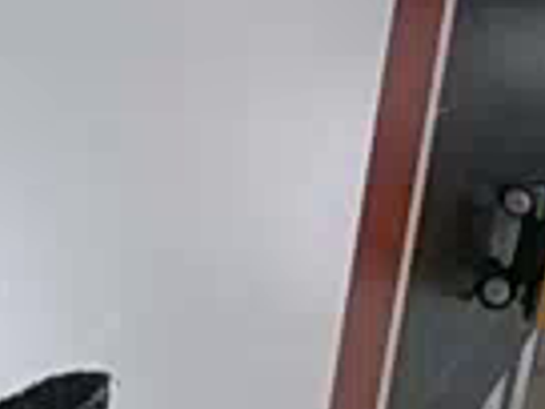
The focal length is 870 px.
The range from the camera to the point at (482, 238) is 456 cm.
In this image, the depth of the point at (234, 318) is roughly 49 cm.
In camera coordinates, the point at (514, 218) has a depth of 467 cm.
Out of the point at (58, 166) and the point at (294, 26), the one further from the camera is the point at (294, 26).
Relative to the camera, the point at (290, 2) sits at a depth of 45 cm.
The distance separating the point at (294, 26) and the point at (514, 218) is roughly 442 cm.
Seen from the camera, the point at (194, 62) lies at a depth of 39 cm.
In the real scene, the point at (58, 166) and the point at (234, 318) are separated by 18 cm, point to point.
